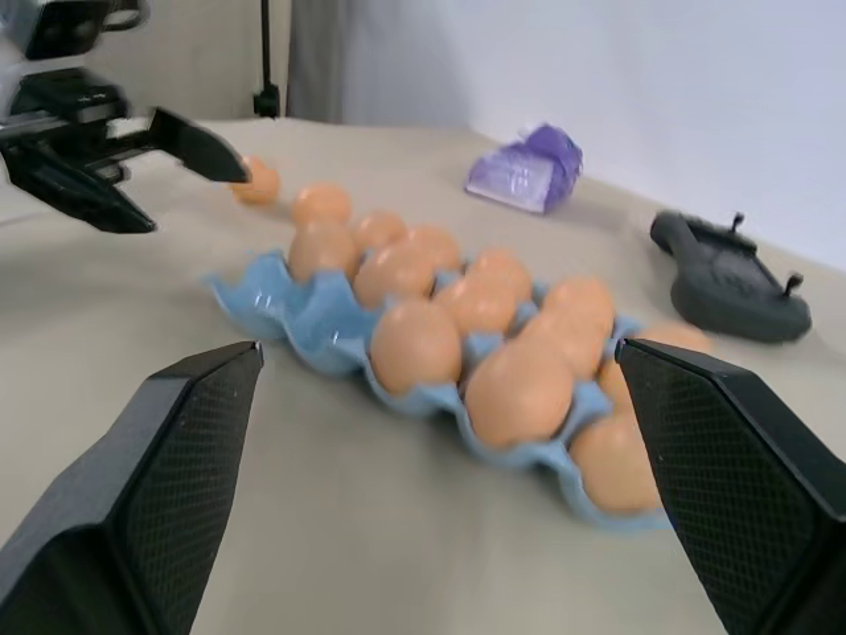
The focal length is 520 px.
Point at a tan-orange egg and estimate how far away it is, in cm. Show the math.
Position in the image: (415, 344)
Edges: (371, 355), (458, 334)
Span in pixels = sqrt((458 - 371)^2 + (355 - 334)^2) = 89 px
Actual span: about 3.9 cm
Distance = focal length * actual span / span in pixels = 520 * 3.9 / 89 = 22.8 cm
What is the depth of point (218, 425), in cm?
8.1
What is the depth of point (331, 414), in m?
0.238
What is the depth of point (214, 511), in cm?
7.8
